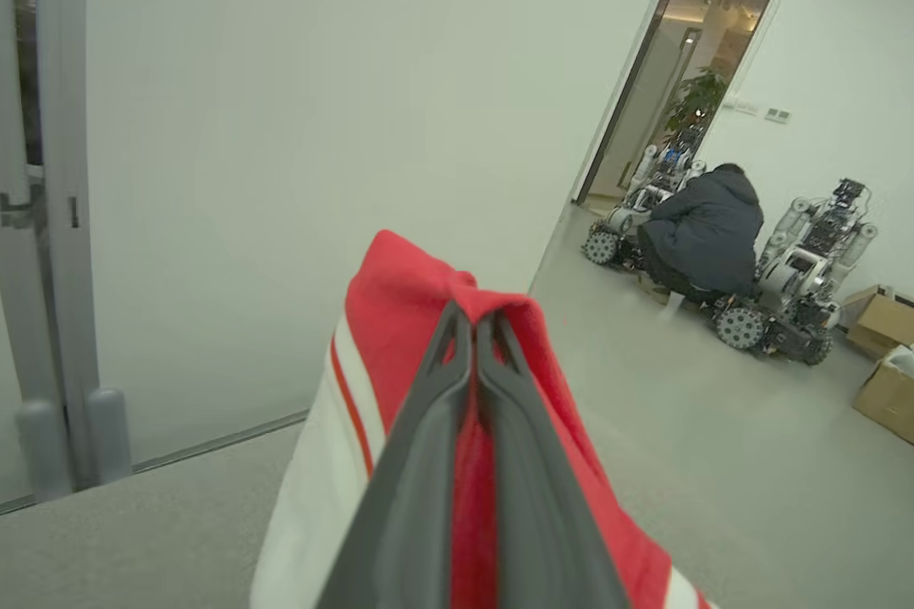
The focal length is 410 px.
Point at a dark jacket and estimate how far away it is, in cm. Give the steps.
Location: (705, 222)
Opposite edges: (694, 284), (712, 171)
Apparent size = √((712 - 694)² + (284 - 171)²) = 114 px
Actual size ≈ 65.3 cm
Depth = focal length · actual size / apparent size = 410 · 65.3 / 114 = 234.9 cm
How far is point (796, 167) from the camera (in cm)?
326.2
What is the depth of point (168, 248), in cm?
51.0
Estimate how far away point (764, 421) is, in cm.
161.1
